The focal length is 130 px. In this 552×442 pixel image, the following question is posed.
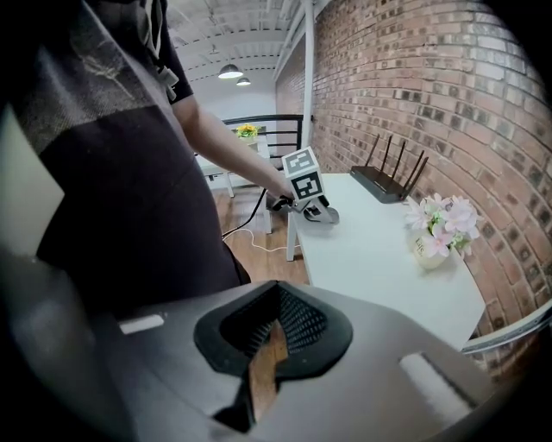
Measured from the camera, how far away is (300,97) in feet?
5.691

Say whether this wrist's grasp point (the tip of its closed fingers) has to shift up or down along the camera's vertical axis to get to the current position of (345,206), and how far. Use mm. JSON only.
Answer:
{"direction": "up", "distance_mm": 86}

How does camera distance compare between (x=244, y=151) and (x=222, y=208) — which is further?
(x=222, y=208)

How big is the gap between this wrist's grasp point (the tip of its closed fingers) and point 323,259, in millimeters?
217

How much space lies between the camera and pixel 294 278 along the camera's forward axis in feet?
3.185

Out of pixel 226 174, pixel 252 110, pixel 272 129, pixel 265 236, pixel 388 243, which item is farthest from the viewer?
pixel 252 110

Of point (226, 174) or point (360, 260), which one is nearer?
point (360, 260)

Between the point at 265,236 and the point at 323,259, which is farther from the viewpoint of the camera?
the point at 265,236

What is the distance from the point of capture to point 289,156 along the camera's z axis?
0.252 metres

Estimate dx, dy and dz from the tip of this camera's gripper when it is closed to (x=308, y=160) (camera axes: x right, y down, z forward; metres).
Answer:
(0.060, -0.158, 0.122)

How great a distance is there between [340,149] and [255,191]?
125.1 cm

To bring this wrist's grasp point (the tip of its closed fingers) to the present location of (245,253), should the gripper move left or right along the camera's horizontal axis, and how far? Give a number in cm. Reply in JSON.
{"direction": "left", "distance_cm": 30.5}

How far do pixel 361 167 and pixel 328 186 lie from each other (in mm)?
255

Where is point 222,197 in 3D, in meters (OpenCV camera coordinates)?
(-0.840, -0.280, 1.799)

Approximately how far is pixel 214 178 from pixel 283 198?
2.065m

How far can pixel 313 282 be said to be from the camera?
0.249 meters

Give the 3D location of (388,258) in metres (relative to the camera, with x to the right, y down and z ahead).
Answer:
(0.283, 0.110, 0.272)

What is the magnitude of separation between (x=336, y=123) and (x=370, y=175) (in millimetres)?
850

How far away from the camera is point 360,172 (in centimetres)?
52.6

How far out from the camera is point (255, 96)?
11.872 ft

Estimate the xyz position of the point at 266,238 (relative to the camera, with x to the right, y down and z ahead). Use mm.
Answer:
(-125, 218, 1260)

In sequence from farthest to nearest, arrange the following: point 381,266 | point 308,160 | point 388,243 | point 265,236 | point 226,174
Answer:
1. point 226,174
2. point 265,236
3. point 388,243
4. point 381,266
5. point 308,160

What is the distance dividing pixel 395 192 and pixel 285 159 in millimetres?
468

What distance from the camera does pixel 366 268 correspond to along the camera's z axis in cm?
26.1

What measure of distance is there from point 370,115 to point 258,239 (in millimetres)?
1345

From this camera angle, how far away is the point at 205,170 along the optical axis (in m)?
0.757

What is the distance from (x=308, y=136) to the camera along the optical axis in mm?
1537
